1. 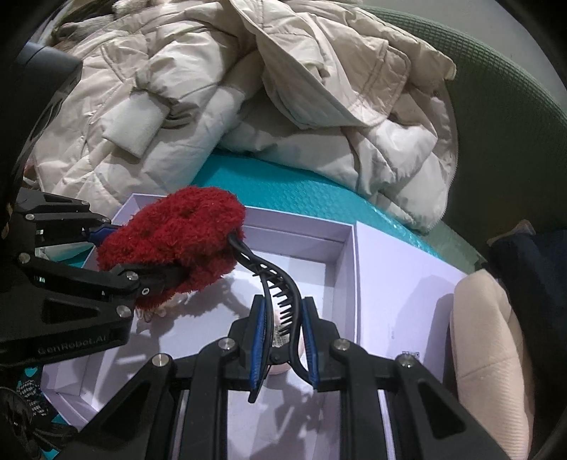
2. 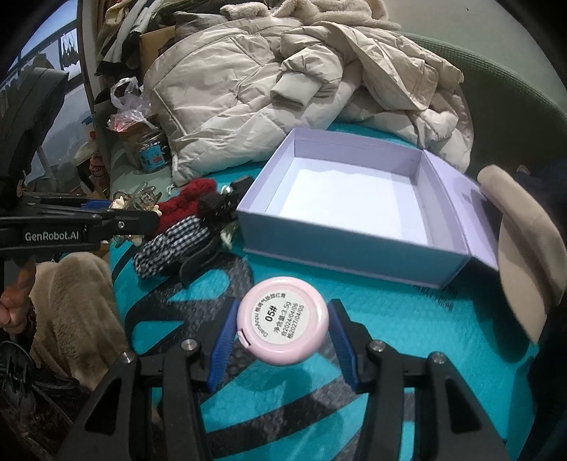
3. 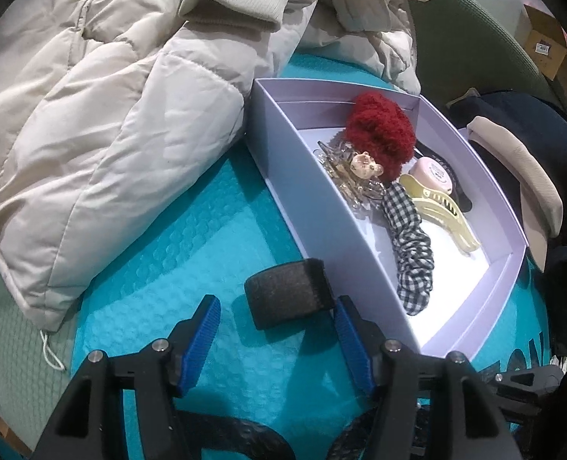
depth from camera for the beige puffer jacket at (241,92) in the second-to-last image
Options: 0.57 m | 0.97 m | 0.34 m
0.34 m

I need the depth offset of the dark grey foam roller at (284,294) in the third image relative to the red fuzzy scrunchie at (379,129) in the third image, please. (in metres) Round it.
-0.05 m

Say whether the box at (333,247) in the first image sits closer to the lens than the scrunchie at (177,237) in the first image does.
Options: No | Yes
No

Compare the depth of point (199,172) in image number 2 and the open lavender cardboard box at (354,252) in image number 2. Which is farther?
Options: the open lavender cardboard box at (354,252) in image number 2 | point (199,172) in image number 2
point (199,172) in image number 2

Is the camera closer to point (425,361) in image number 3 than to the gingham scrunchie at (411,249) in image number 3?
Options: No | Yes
Yes

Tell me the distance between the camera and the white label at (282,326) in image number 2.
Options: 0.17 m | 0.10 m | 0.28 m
0.10 m

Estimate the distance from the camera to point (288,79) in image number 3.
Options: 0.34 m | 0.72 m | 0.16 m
0.16 m

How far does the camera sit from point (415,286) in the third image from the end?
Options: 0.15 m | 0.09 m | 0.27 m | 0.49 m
0.15 m

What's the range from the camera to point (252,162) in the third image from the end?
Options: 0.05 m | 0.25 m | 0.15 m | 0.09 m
0.25 m

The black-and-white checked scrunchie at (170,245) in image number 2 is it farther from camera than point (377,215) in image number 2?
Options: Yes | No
No

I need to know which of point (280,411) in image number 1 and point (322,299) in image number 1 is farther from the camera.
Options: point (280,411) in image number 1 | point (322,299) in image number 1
point (322,299) in image number 1

